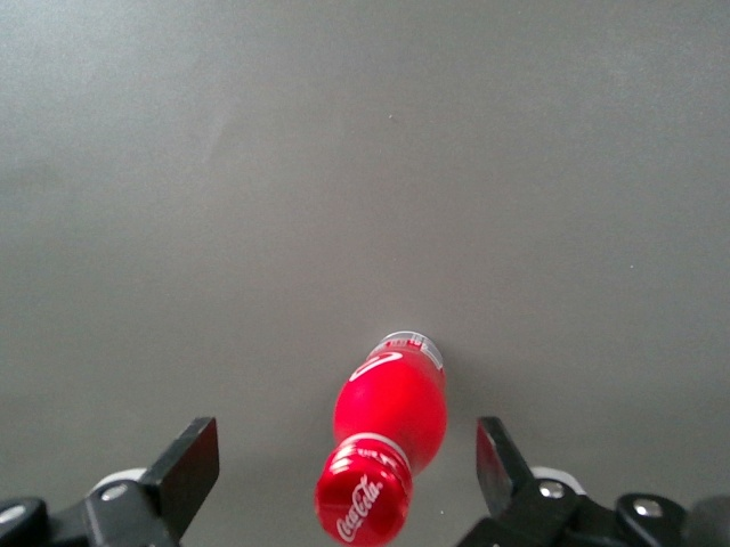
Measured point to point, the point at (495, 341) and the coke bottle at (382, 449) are 0.194 meters apart.
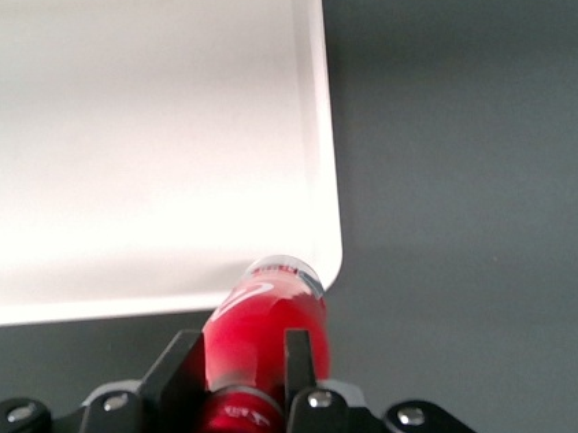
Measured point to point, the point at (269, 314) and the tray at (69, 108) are 0.269 meters apart.
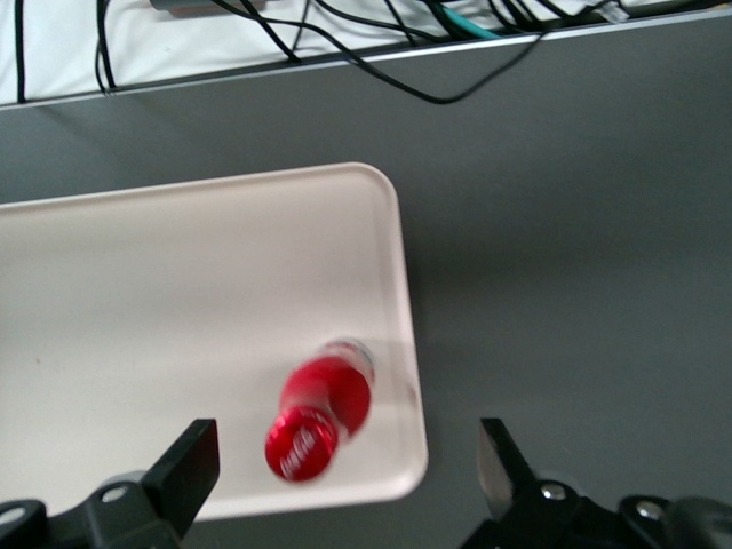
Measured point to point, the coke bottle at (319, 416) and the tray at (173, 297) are 0.234 meters apart.
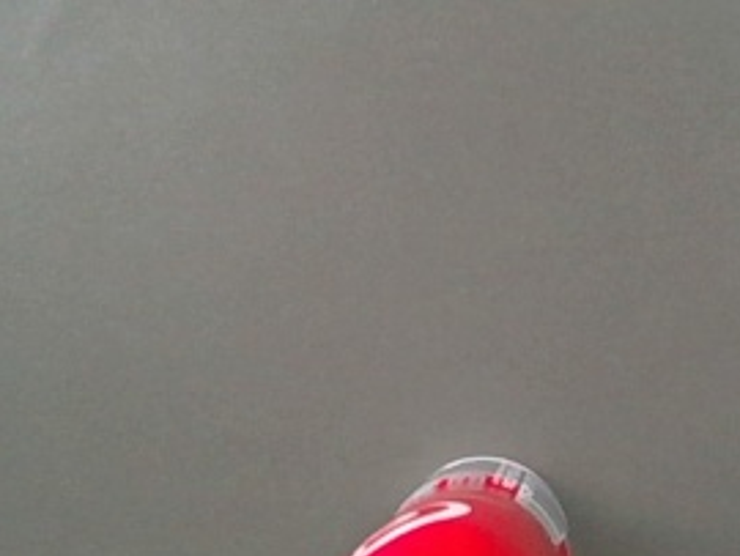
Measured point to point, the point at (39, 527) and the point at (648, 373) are 0.196 meters apart.
